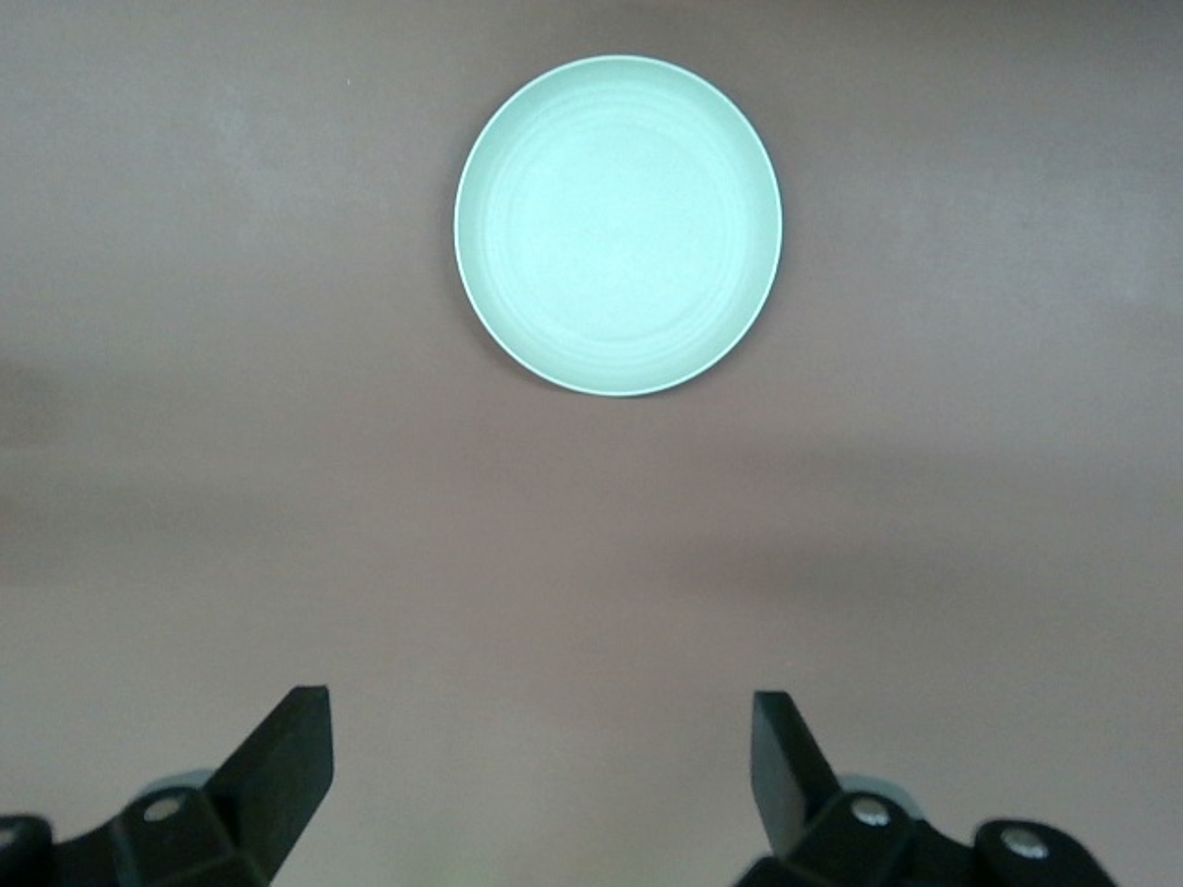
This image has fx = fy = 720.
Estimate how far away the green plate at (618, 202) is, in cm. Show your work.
Real span: about 22.5 cm
Edges: (618, 56), (618, 394)
Span in the image = 394 - 56 = 338 px
Distance = focal length * real span / span in the image = 720 * 22.5 / 338 = 47.9 cm
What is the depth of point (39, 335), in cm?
52.8
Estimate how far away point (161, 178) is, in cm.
50.3
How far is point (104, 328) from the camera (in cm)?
52.7
